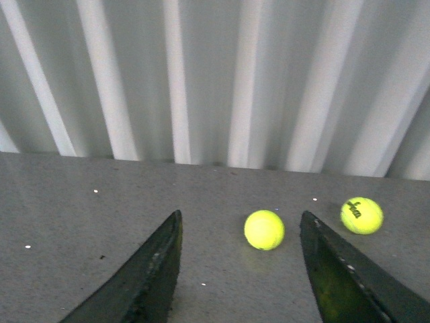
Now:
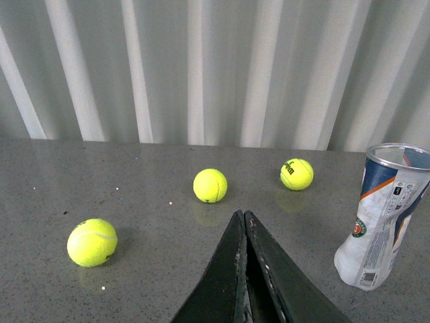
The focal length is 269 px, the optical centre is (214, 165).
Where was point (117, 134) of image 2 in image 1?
[151, 153]
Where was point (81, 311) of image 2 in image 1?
out of view
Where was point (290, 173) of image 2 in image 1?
[356, 217]
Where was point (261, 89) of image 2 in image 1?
[318, 110]
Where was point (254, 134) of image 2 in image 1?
[304, 157]
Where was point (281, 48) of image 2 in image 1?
[347, 65]
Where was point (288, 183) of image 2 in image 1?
[352, 227]
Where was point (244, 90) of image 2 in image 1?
[297, 110]
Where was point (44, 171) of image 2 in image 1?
[76, 198]
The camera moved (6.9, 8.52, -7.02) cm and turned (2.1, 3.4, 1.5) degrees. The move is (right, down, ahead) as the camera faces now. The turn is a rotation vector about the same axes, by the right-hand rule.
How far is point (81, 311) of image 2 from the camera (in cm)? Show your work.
In image 1: out of view, so can't triangulate
Depth by eye ≈ 33.8 cm
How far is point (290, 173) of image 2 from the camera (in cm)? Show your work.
In image 1: (356, 217)
Lens distortion: small
Without the rotation = (356, 217) rotated by (-2.1, -3.4, -1.5) degrees = (339, 222)
Disparity in x = 339 − 290 = 49 px
Pixels from centre = 339 − 214 = 125 px
Depth = (focal length × move right − pixels from centre × move ahead) ÷ disparity = (269 × 6.9 − 125 × (-7.02)) ÷ 49 = (1856.1 − (-877.5)) ÷ 49 = 2733.6 ÷ 49 = 55.8 cm
